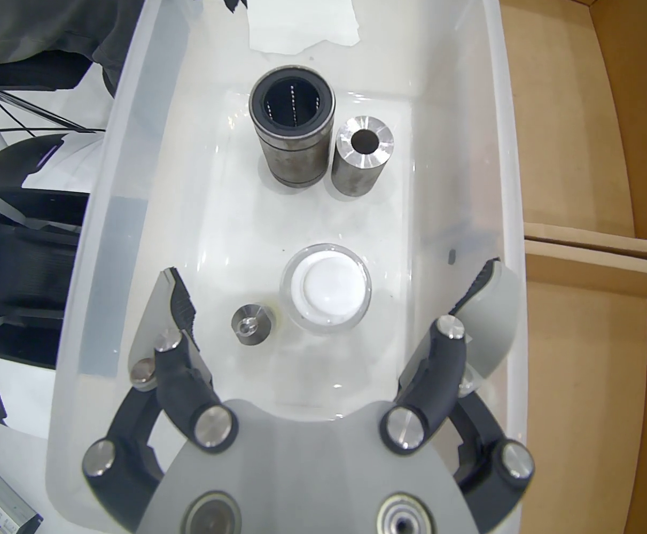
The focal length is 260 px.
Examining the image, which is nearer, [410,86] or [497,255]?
[497,255]

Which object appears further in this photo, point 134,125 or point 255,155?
point 255,155

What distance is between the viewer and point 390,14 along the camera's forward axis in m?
0.149

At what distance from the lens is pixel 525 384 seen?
0.106 m

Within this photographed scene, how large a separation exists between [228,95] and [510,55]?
27.9 cm

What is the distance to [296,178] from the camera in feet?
0.633

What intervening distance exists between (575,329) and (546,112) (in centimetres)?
19.9

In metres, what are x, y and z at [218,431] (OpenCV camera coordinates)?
(-0.023, 0.036, 0.056)

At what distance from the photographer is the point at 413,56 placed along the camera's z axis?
0.180m

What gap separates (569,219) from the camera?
211mm

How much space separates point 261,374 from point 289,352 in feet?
0.088

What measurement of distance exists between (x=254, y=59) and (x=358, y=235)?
0.165m

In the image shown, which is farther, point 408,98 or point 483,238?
point 408,98

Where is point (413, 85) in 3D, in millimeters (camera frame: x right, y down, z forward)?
(76, -155, 204)

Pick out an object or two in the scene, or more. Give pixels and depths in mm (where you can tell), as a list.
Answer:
- cap (325,292)
- bushing (361,162): 161 mm
- bin (503,155): 116 mm
- stud (249,324): 155 mm
- bearing (293,131): 142 mm

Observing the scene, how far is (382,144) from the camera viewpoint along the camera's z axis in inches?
6.37

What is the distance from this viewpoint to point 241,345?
19.9 centimetres

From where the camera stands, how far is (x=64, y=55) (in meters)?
0.337
